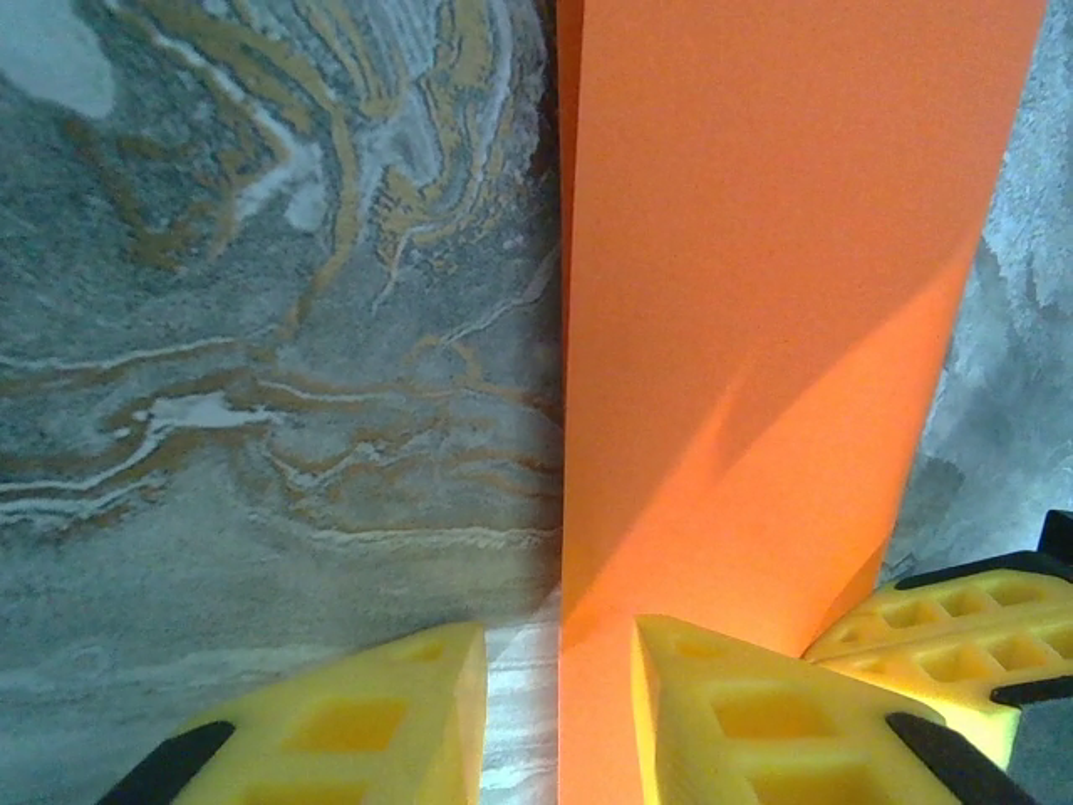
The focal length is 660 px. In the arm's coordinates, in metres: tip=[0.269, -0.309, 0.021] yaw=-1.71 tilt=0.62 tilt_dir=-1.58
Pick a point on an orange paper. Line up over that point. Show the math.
Orange paper: at (788, 166)
Where the gripper would land: (529, 626)
Error right in the picture ≈ 0.043 m
Error up in the picture ≈ 0.064 m
Picture right, in the arm's axes = (cos(yaw), sin(yaw)) = (cos(-1.71), sin(-1.71)) = (-0.139, -0.990)
Picture up, in the arm's axes = (-sin(yaw), cos(yaw)) = (0.990, -0.139)
Move = error right × picture right + error up × picture up = 0.043 × (-0.139, -0.990) + 0.064 × (0.990, -0.139) = (0.057, -0.051) m
Target = tip + move = (0.269, -0.309) + (0.057, -0.051) = (0.326, -0.360) m
Length of the move = √(0.057² + (-0.051)²) = 0.076 m
Lined up already (within 0.02 m)? 0.076 ≥ 0.02, so no
